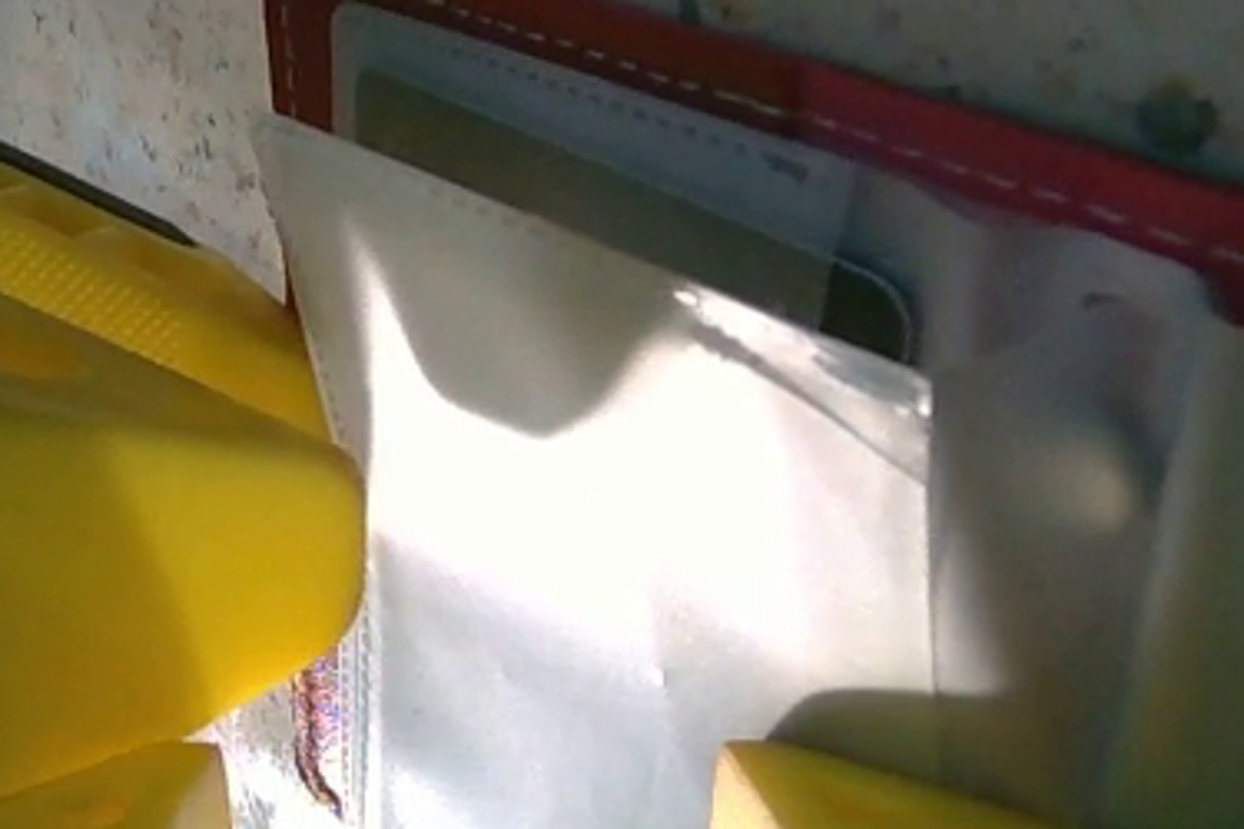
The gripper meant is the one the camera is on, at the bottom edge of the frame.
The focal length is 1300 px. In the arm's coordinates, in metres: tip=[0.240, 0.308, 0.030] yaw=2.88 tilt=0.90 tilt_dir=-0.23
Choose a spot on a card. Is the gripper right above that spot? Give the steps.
Card: pixel (549, 164)
Going straight down, the gripper lands at: (638, 701)
Gap right in the image ≈ -0.014 m
Gap up in the image ≈ 0.041 m
Image right, in the arm's axes = (cos(yaw), sin(yaw)) = (cos(2.88), sin(2.88)) = (-0.966, 0.259)
Image up, in the arm's axes = (-sin(yaw), cos(yaw)) = (-0.259, -0.966)
Move = gap right × image right + gap up × image up = -0.014 × (-0.966, 0.259) + 0.041 × (-0.259, -0.966) = (0.003, -0.043) m
New position = tip + move = (0.240, 0.308) + (0.003, -0.043) = (0.243, 0.265) m
Length of the move = √(0.003² + (-0.043)²) = 0.043 m
Lined up (within 0.02 m)? 0.043 ≥ 0.02, so no
